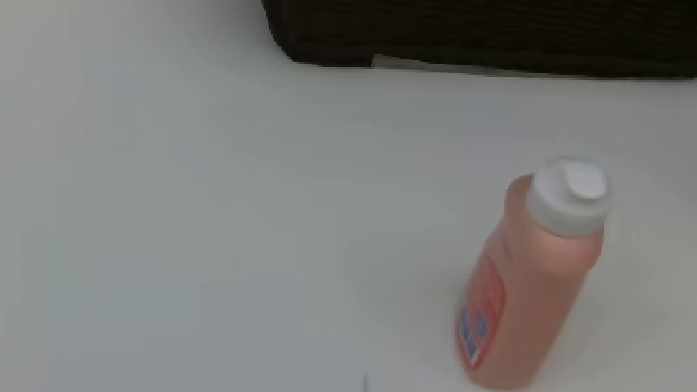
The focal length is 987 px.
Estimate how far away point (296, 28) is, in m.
0.513
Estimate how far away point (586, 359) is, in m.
0.422
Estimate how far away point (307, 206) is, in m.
0.474
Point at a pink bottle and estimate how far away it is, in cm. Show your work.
Location: (527, 292)
Opposite edges: (482, 250), (578, 292)
Span in pixels = √((578 - 482)² + (292 - 250)²) = 105 px
Physical span ≈ 3.8 cm
Depth = focal length · physical span / span in pixels = 987 · 3.8 / 105 = 35.7 cm
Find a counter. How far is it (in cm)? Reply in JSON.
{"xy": [84, 191], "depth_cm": 47.7}
